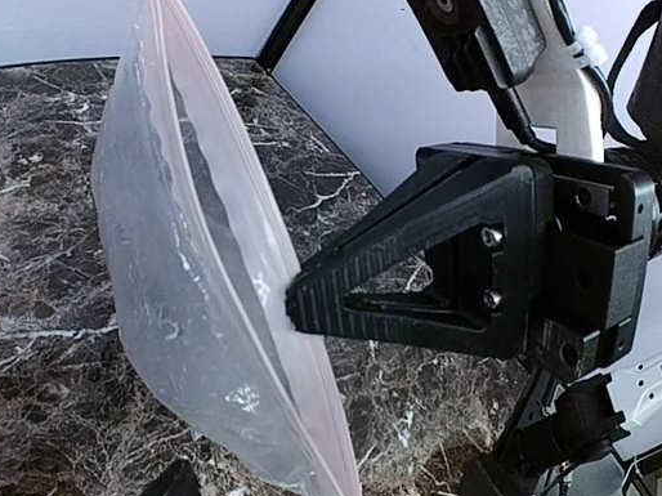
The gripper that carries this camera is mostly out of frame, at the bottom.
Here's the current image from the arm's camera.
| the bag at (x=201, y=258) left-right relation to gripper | left |
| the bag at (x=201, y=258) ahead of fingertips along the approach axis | 47 millimetres |
